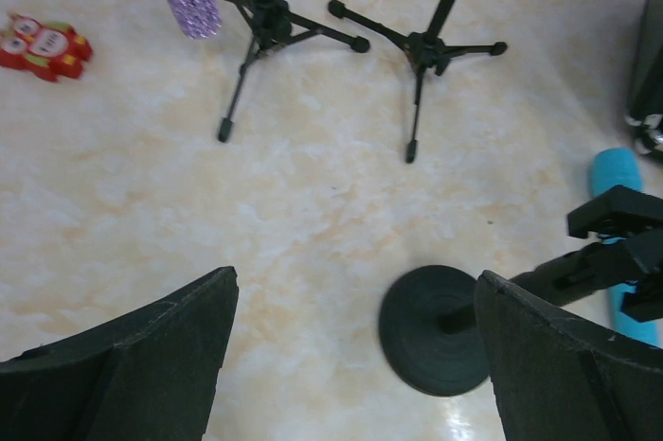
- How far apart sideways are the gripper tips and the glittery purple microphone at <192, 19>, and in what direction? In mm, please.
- Left 137 millimeters
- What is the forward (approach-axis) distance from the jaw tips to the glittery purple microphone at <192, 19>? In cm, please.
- 27.9 centimeters
